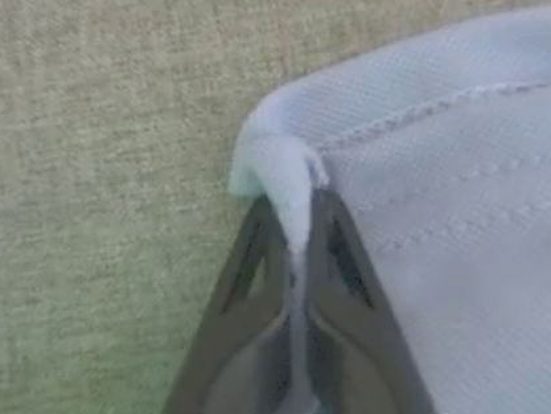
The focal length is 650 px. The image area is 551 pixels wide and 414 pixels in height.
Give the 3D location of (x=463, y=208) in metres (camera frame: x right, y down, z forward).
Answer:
(0.030, 0.000, 0.103)

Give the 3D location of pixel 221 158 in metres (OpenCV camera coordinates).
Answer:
(-0.008, -0.008, 0.098)

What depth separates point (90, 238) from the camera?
3.93 inches

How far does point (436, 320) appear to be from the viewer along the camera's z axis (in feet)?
0.329

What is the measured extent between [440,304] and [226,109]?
45 mm

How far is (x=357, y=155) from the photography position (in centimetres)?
10.5

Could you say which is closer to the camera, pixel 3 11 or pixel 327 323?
pixel 327 323

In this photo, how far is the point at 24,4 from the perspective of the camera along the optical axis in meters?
0.103

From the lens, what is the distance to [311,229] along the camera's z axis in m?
0.098

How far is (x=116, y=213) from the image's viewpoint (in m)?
0.100

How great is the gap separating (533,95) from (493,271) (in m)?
0.029

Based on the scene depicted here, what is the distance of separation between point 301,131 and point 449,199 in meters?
0.026

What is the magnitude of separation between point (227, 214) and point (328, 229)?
0.60 inches

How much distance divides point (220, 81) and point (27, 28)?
0.033 m

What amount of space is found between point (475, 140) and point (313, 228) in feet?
0.099

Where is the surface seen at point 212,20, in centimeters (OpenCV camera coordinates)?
(-1.0, -2.9, 9.9)

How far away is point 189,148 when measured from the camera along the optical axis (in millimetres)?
99

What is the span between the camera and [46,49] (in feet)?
0.334

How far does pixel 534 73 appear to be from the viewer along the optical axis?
0.338 ft
